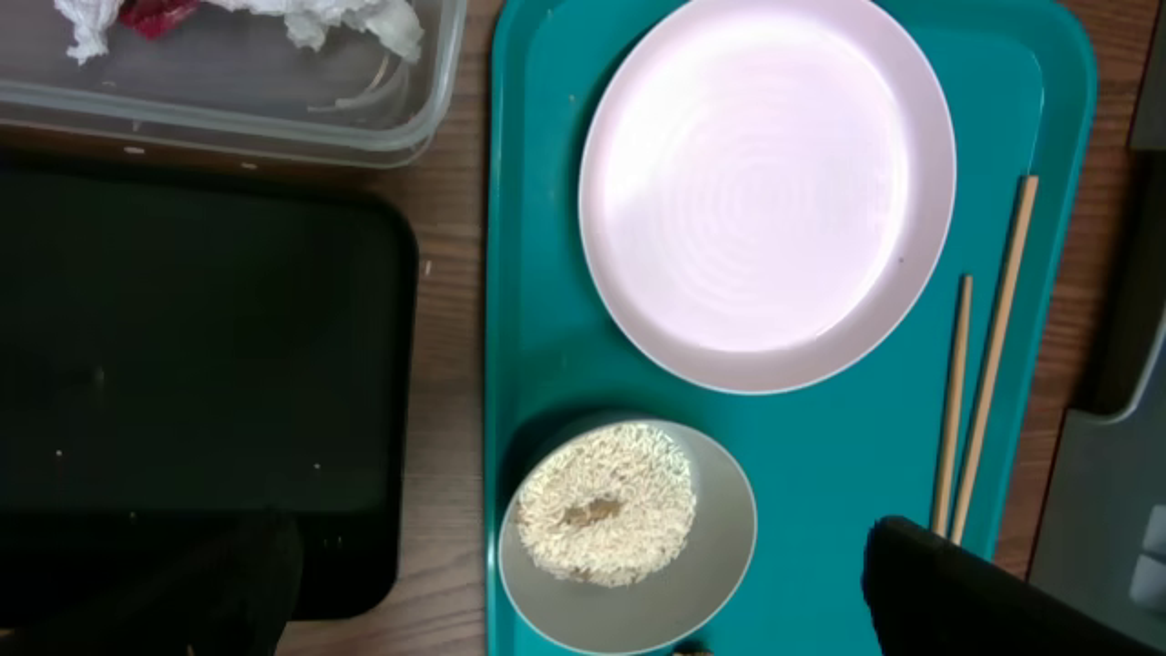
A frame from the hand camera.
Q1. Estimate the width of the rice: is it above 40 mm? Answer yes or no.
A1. Yes.

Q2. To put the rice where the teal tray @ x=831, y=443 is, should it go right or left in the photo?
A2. Right.

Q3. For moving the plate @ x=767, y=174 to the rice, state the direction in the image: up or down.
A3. Down.

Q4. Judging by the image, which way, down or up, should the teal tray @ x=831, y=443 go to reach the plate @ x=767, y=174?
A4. Up.

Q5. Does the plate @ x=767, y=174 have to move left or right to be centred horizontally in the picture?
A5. Left.

